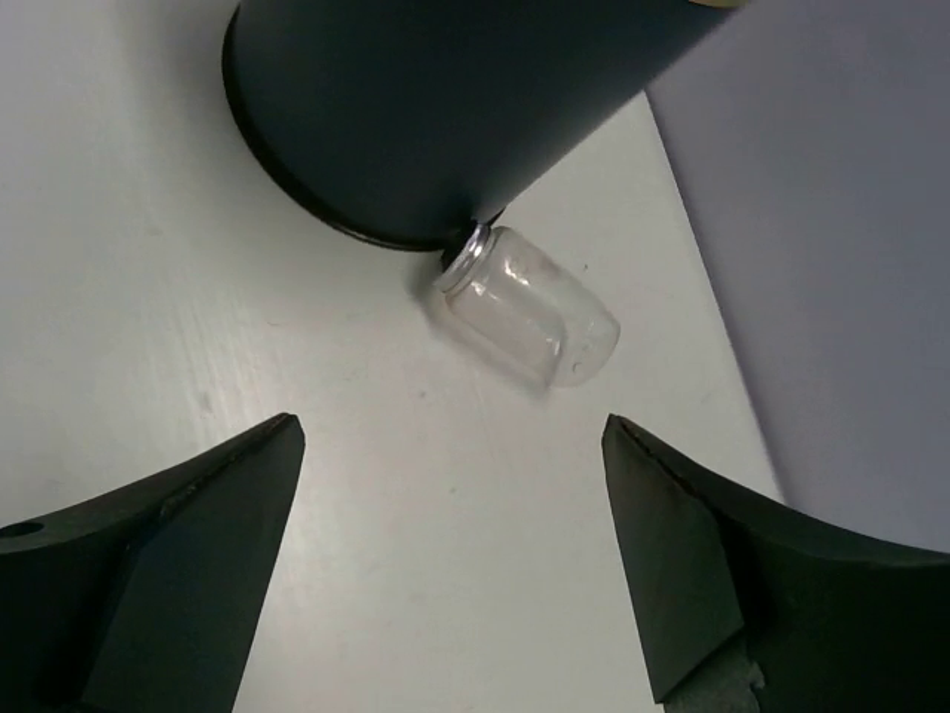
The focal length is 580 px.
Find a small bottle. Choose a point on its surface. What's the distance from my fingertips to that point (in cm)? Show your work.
Where the fingertips would meet: at (450, 430), depth ~ 14.9 cm
Small bottle: at (499, 285), depth ~ 38.5 cm
Forward = object depth - fingertip depth = 38.5 - 14.9 = 23.6 cm
Right of the fingertips ~ 2.2 cm
Down from the fingertips ~ -6.9 cm
Distance = sqrt(forward**2 + right**2 + down**2) = sqrt(23.6**2 + 2.2**2 + (-6.9)**2) = 24.7 cm
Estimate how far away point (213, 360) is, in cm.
33.3
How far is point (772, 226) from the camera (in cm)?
54.0
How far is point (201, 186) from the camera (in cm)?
35.3
